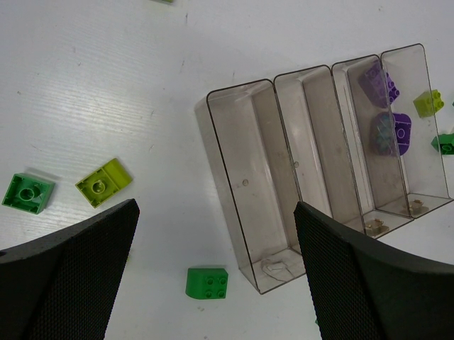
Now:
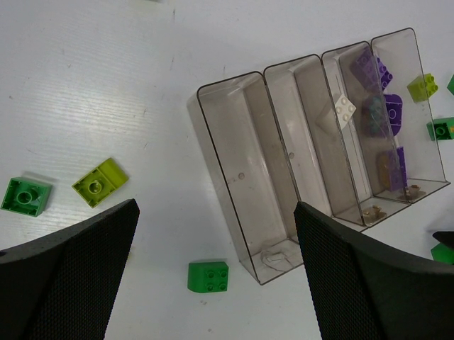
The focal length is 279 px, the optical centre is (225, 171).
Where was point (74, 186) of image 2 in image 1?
[77, 185]
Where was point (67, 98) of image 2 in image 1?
[75, 96]
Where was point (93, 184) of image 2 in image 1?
[97, 184]
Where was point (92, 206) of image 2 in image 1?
[94, 206]
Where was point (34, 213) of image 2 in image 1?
[35, 210]
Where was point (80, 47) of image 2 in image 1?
[91, 45]
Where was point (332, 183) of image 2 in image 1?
[335, 194]
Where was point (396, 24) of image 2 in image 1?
[405, 39]
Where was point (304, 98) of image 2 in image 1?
[312, 108]
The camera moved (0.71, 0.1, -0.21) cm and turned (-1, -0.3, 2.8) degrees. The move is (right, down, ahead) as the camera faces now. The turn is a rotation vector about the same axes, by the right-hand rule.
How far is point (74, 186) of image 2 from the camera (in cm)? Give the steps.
In image 1: (77, 185)
Lens distortion: small
Corrected for the turn = (77, 185) rotated by (1, 0.3, -2.8) degrees = (80, 187)
Parallax in x = 80 - 74 = 6 px, too small to triangulate
Estimated depth ~ 28.4 cm
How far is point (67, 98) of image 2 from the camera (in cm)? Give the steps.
In image 1: (75, 96)
Lens distortion: small
Corrected for the turn = (75, 96) rotated by (1, 0.3, -2.8) degrees = (73, 98)
Parallax in x = 73 - 67 = 6 px, too small to triangulate
Estimated depth ~ 29.5 cm
